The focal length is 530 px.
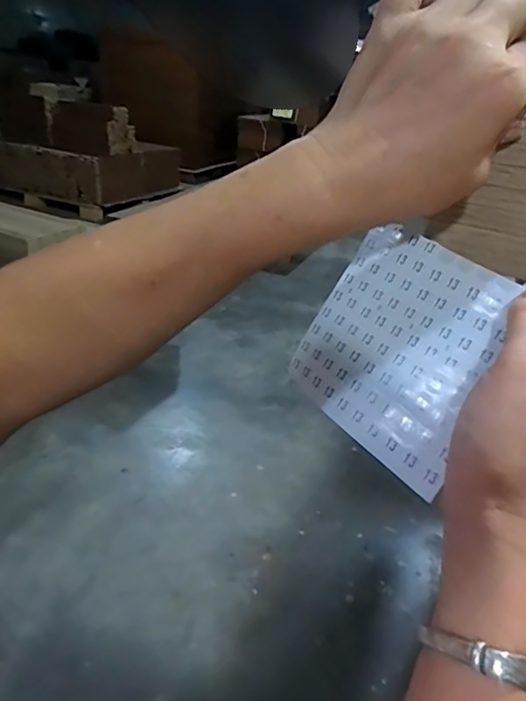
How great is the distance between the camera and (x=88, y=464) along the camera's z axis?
59.77 inches

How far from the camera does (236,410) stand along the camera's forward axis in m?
1.77

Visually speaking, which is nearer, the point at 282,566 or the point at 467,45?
the point at 467,45

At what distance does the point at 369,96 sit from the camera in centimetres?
22.8

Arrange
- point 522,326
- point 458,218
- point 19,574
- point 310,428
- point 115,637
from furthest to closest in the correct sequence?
point 310,428, point 19,574, point 115,637, point 458,218, point 522,326

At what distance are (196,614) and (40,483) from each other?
1.873 feet

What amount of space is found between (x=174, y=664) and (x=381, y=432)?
94.3cm

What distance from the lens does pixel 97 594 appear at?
1.16 meters

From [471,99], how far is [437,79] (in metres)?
0.02

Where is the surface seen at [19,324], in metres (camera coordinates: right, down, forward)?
(-0.113, -0.013, 0.250)

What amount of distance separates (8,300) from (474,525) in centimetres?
22.4

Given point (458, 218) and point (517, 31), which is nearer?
point (517, 31)

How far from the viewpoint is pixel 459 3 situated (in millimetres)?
221

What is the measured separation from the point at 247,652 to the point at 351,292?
956 millimetres

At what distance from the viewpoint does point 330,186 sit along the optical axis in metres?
0.22

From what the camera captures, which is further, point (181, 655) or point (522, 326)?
point (181, 655)

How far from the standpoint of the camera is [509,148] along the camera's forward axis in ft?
0.92

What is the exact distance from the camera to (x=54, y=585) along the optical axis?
1.16 m

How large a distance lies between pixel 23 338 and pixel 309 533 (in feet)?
3.75

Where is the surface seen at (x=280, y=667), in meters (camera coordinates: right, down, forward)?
(0.034, 0.574, 1.014)

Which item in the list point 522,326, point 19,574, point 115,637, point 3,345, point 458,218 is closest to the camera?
point 522,326

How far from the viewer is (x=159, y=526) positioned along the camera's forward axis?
1.31 m

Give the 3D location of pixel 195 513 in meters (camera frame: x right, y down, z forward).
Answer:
(-0.166, 0.400, 1.356)
